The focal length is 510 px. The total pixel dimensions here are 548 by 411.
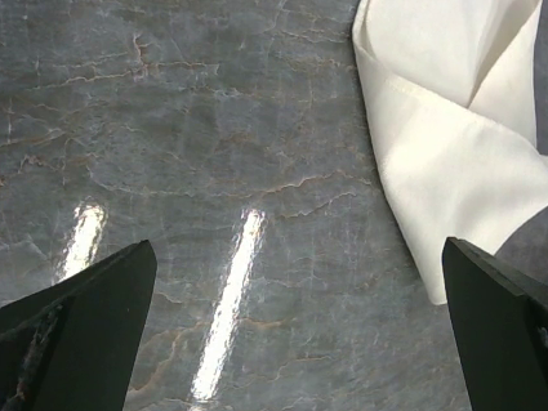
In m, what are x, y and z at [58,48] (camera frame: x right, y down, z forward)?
(-0.098, -0.072, 0.232)

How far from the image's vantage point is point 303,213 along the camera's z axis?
13.58 inches

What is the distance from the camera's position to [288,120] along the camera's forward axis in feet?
1.058

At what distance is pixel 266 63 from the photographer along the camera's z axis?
30.4 cm

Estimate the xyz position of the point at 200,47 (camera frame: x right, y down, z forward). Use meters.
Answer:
(-0.040, -0.087, 0.276)

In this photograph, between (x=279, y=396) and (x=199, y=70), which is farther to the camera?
(x=279, y=396)

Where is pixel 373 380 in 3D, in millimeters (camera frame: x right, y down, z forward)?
(84, 149, 429)

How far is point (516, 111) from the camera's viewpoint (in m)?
0.485

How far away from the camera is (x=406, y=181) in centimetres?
38.6

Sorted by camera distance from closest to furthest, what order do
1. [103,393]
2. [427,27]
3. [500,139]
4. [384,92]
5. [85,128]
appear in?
[103,393] → [85,128] → [384,92] → [427,27] → [500,139]

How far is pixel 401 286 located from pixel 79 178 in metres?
0.286

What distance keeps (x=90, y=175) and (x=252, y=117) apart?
100 millimetres

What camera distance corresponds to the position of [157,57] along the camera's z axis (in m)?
0.262

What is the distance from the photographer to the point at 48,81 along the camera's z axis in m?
0.233

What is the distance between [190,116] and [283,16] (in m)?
0.088

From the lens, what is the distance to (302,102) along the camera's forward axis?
32.7 cm

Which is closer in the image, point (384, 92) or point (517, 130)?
point (384, 92)

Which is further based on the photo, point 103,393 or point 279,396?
point 279,396

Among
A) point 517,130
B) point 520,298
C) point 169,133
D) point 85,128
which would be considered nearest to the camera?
point 520,298

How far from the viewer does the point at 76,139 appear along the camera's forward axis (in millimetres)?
245

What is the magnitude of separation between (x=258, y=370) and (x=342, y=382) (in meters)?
0.093

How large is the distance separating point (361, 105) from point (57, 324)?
0.301 m

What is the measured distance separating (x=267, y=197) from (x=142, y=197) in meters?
0.083
